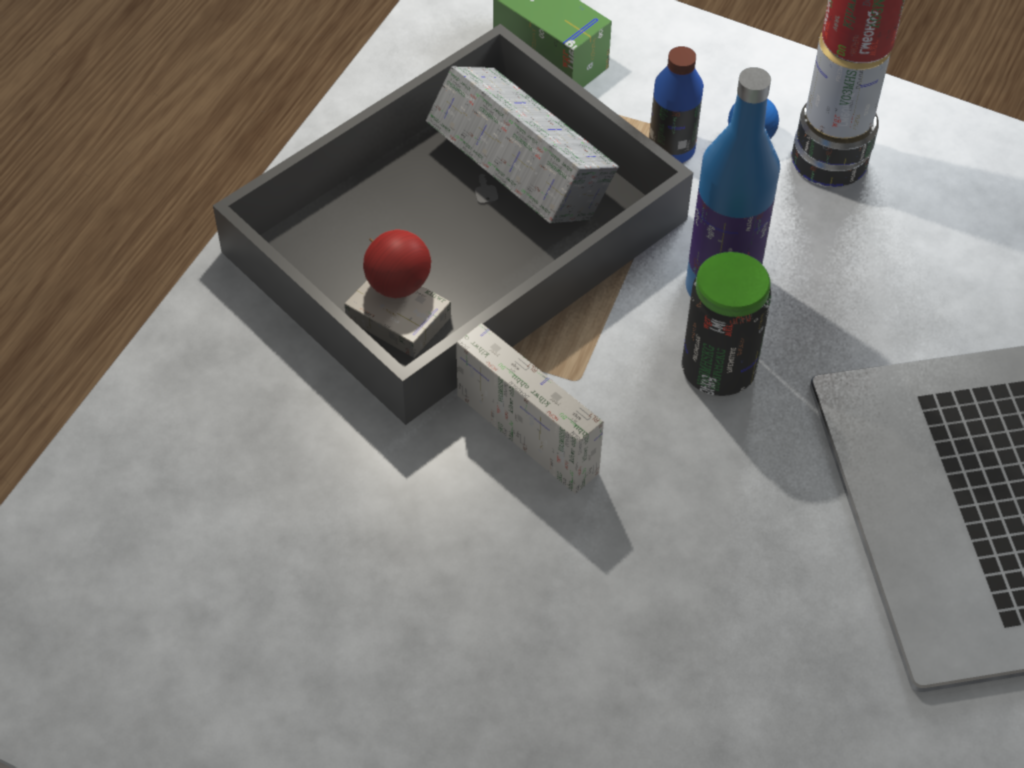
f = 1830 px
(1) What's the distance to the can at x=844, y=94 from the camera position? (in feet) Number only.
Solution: 6.2
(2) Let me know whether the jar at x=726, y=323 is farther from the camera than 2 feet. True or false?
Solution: true
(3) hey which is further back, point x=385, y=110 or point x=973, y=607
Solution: point x=385, y=110
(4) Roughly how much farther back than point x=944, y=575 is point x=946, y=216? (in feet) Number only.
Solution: 0.9
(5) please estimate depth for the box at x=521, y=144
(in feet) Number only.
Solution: 6.3
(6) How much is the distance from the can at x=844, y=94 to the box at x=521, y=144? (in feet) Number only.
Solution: 1.1
